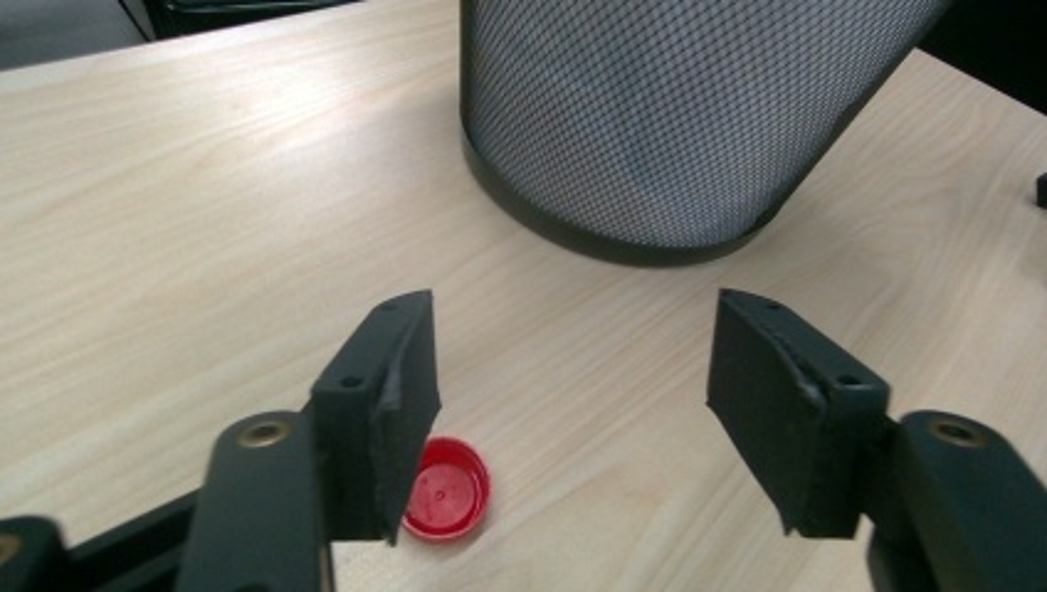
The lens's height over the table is one hundred ninety millimetres.
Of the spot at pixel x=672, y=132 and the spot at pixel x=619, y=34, the spot at pixel x=619, y=34 is higher.
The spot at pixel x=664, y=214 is thirty-four millimetres above the table.
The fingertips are ninety-eight millimetres off the table.
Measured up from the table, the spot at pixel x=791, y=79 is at one hundred three millimetres.
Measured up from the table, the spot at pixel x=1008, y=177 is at zero millimetres.
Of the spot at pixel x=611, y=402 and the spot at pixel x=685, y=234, the spot at pixel x=685, y=234 is higher.
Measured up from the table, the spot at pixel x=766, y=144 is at seventy-three millimetres.
